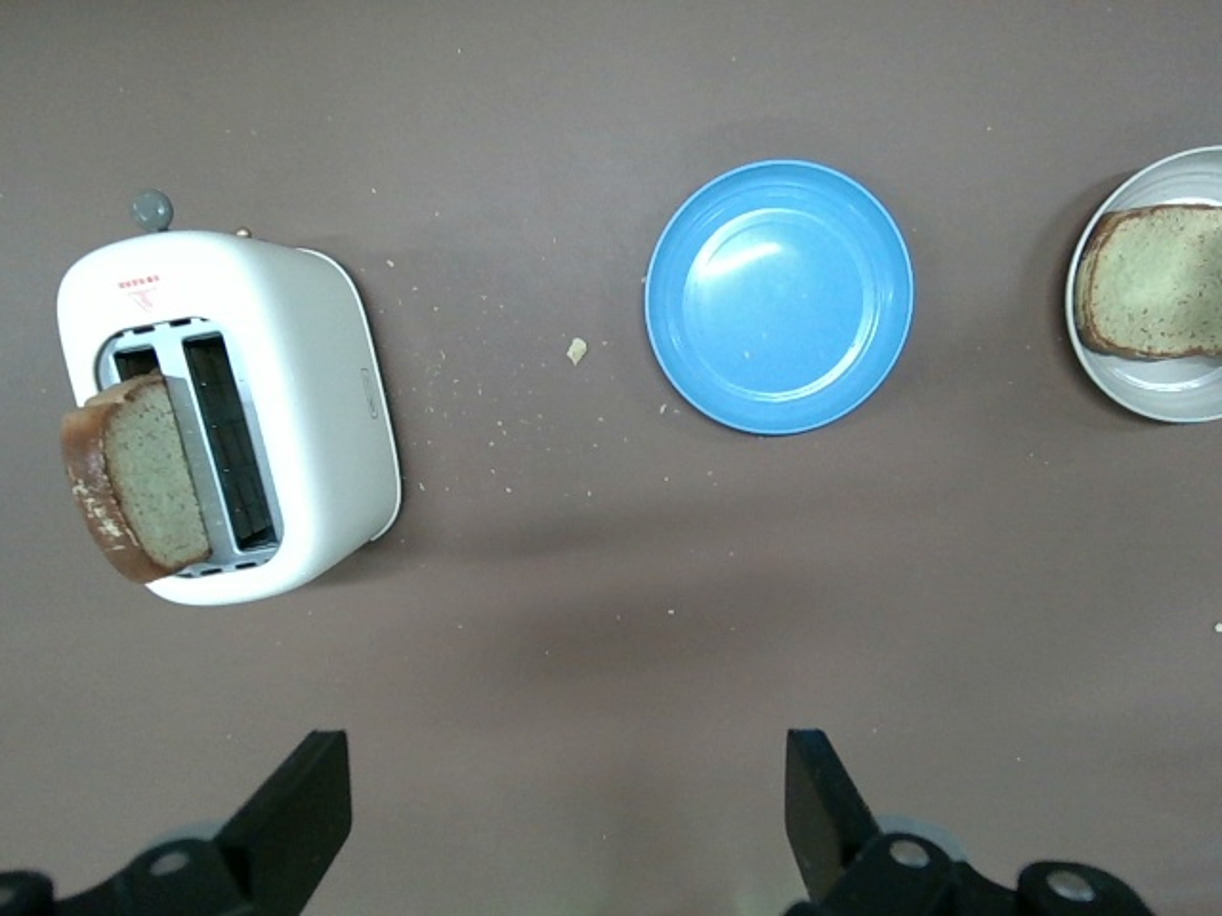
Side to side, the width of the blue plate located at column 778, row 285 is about 7.8 in.
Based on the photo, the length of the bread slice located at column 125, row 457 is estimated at 4.0 in.
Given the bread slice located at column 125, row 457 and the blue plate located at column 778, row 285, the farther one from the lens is the blue plate.
